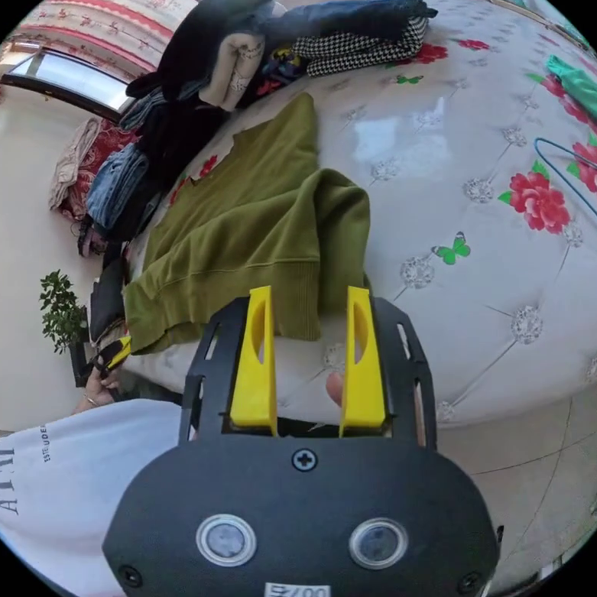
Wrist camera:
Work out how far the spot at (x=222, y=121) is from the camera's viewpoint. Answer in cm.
56.3 centimeters.
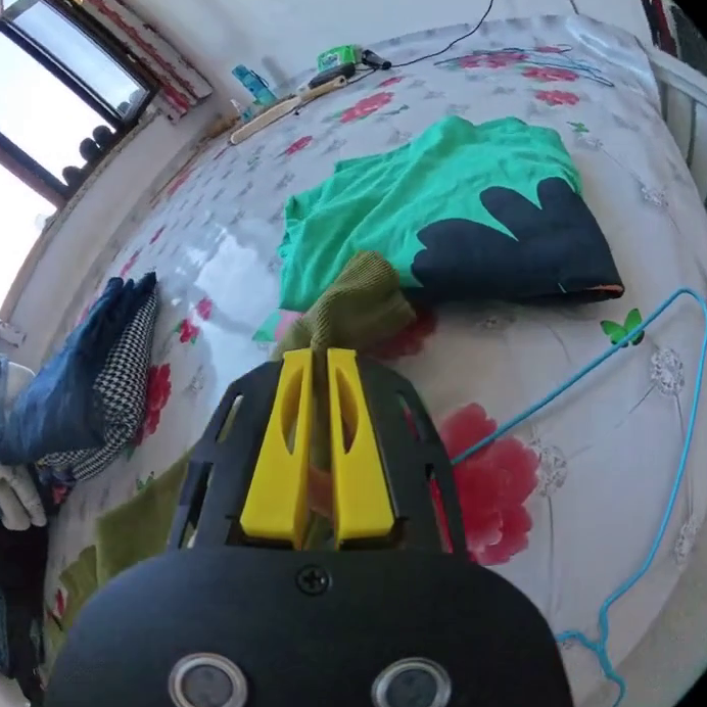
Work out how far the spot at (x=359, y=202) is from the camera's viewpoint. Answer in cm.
27.6 centimeters.
